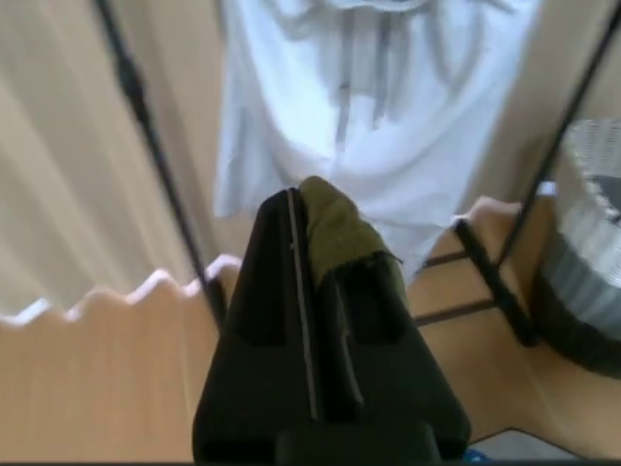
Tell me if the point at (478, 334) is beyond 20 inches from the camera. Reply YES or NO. YES
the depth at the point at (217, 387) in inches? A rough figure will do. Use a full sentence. The point at (217, 387) lies at roughly 3 inches from the camera.
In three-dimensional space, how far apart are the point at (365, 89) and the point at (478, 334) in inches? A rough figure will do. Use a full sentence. As the crow flies, the point at (365, 89) to the point at (478, 334) is 33 inches.
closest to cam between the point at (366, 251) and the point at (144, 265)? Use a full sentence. Between the point at (366, 251) and the point at (144, 265), the one closer to the camera is the point at (366, 251).
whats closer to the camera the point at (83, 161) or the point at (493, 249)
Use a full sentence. Comparing how far the point at (83, 161) and the point at (493, 249) are from the camera, the nearer is the point at (83, 161).
